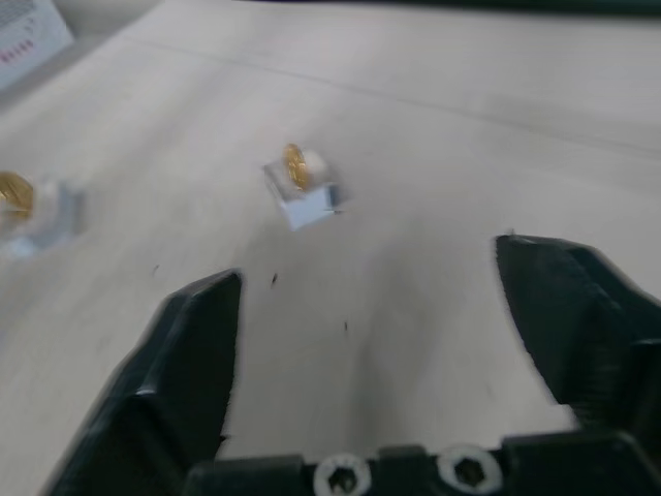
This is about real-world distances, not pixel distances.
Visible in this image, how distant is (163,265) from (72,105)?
0.175 m

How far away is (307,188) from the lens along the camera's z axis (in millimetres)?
196

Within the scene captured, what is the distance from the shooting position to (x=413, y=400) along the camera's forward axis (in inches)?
5.70

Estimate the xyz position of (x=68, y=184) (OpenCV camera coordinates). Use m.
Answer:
(-0.145, -0.036, 0.230)

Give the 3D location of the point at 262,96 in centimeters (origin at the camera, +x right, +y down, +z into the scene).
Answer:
(-4.2, -10.3, 27.9)

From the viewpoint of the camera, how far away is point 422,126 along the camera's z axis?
0.251m

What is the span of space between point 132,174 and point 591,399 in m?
0.238

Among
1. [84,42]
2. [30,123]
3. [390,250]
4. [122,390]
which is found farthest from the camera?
[84,42]

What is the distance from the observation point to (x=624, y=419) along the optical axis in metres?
0.062

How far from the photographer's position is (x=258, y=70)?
30.1 centimetres

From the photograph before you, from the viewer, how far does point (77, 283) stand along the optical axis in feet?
0.619

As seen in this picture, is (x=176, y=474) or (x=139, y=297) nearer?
(x=176, y=474)

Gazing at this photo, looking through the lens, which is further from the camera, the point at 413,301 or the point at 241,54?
the point at 241,54

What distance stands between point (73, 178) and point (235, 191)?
0.322ft

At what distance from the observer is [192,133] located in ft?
0.842

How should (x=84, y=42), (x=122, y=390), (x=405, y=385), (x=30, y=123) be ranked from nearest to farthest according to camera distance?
(x=122, y=390) → (x=405, y=385) → (x=30, y=123) → (x=84, y=42)

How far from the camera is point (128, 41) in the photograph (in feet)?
1.115

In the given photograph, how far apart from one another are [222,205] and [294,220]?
0.043 meters

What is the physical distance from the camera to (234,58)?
0.313 m

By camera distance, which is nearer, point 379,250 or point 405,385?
point 405,385

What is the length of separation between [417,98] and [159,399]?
257 millimetres

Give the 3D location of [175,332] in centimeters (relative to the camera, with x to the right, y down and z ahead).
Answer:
(-2.5, 1.4, 6.9)
